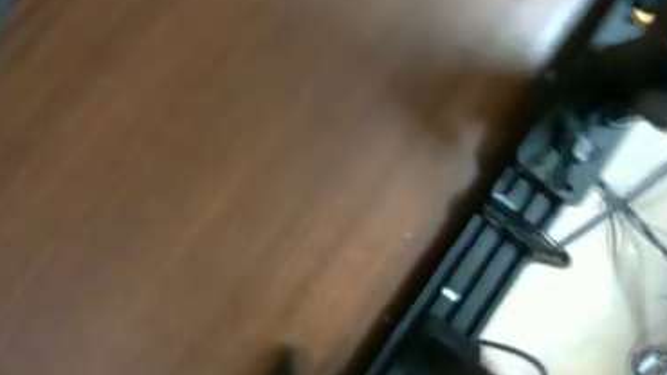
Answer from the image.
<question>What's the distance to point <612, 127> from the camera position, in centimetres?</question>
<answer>44</answer>
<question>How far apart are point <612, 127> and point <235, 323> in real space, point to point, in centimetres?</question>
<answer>32</answer>
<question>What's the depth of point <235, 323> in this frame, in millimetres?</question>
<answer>427</answer>
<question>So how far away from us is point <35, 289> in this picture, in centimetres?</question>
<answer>40</answer>
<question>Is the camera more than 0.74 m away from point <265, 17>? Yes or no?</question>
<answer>No</answer>
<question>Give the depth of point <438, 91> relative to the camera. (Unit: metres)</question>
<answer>0.45</answer>
